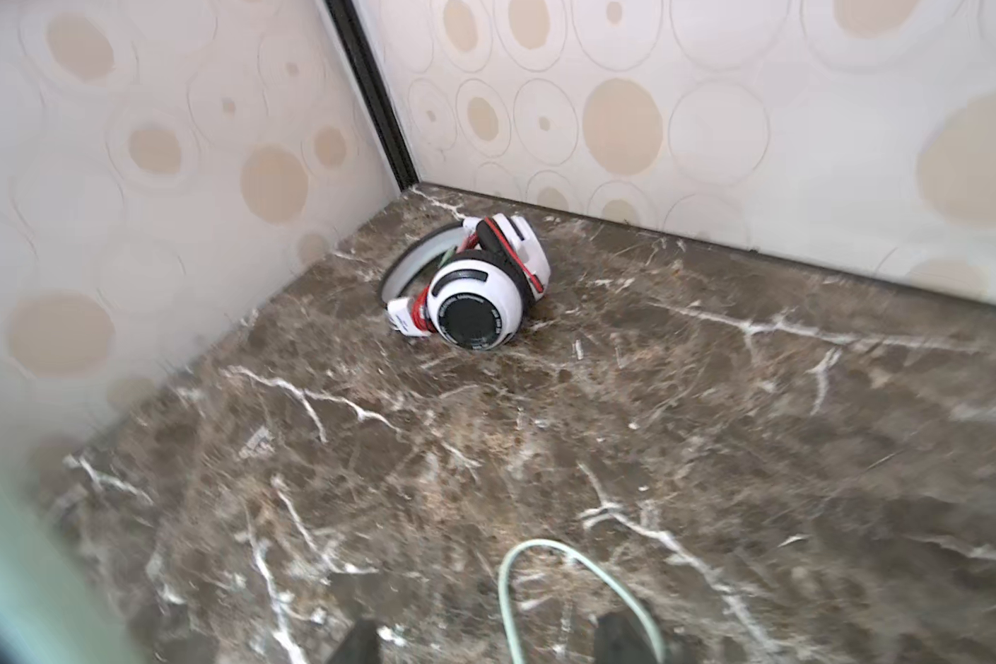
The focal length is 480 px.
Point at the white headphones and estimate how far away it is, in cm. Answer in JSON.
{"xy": [489, 280], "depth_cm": 45.6}
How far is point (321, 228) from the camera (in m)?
0.811
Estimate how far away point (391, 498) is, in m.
0.429
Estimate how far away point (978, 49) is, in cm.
34.0
